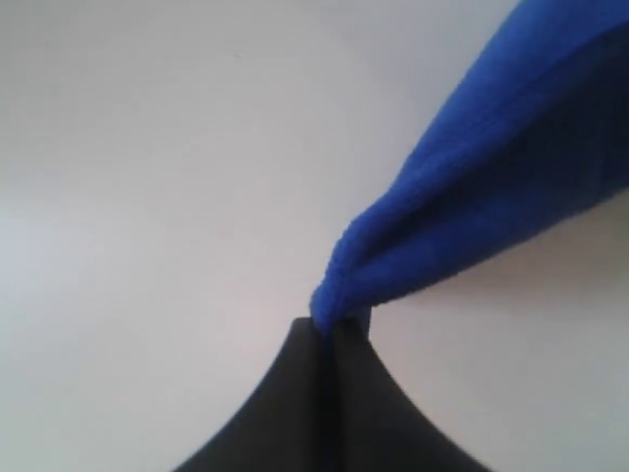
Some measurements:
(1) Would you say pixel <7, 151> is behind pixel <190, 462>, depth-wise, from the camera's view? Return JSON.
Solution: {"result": true}
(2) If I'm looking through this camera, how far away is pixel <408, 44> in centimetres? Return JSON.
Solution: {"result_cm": 38.5}
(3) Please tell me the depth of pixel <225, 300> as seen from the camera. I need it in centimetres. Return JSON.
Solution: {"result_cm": 41.0}
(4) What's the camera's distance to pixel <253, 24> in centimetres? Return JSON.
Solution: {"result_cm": 41.3}
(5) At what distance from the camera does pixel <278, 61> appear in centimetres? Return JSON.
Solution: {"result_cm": 40.8}
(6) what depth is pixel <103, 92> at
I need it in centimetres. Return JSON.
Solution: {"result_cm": 44.1}
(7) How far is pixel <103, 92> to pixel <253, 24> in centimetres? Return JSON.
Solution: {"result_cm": 13.8}
